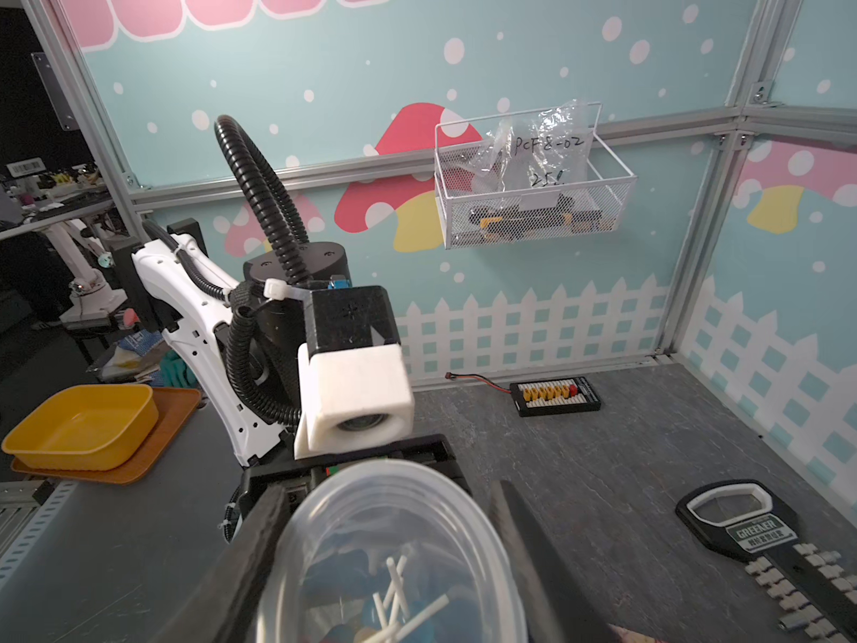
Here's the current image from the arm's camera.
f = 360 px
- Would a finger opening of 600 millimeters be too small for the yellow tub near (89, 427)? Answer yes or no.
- No.
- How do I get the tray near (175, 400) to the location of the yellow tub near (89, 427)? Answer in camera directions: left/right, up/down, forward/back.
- Left by 158 millimeters, down by 44 millimeters and back by 42 millimeters.
